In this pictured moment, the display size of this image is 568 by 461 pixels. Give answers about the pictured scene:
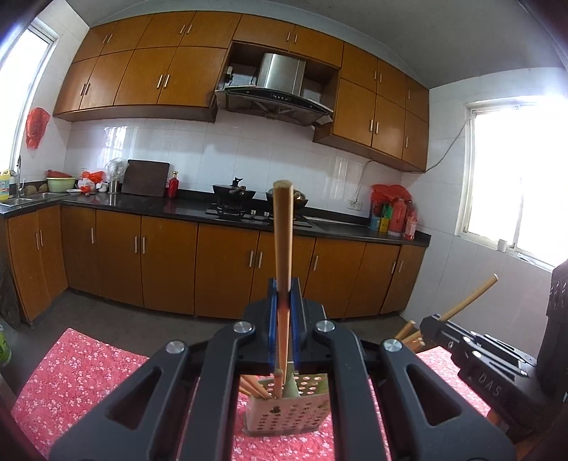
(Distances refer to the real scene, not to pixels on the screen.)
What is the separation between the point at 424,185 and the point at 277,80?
1.696 m

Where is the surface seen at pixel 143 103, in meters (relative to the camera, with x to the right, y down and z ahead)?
(-1.008, -0.928, 1.132)

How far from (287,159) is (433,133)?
1.554 meters

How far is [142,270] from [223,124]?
132.4 centimetres

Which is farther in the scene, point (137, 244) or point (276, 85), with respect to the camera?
point (276, 85)

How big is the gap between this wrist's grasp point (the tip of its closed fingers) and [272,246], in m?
1.263

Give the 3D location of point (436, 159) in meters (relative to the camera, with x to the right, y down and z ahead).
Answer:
(1.504, -0.708, 1.671)

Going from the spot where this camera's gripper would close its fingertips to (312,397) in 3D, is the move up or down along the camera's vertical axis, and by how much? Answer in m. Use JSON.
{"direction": "down", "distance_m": 0.177}

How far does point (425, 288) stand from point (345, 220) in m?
1.046

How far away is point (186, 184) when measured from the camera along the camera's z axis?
168.7cm

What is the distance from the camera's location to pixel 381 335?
1.571m

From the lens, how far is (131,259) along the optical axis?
1.175m

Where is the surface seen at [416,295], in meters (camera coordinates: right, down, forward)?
(1.300, 0.619, 1.784)

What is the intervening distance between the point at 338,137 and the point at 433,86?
1.478 meters

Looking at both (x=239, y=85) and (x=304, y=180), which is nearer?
(x=239, y=85)

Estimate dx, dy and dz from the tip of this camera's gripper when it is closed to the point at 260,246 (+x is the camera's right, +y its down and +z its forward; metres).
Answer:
(-0.140, 0.060, 1.241)

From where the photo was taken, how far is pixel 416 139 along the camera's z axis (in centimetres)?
171.0

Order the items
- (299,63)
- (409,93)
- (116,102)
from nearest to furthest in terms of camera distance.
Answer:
(116,102) → (299,63) → (409,93)

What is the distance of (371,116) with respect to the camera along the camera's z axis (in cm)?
155.4

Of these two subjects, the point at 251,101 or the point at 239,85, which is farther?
the point at 251,101

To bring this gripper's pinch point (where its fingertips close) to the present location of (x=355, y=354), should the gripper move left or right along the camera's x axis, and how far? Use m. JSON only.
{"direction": "right", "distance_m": 0.023}

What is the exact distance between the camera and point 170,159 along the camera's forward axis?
161.0cm

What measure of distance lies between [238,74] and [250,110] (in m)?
0.433

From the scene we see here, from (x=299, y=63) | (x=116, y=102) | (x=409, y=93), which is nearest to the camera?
(x=116, y=102)

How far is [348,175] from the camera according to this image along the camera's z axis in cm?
202.0

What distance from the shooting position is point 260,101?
1.353 m

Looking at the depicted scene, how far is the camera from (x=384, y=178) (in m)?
2.127
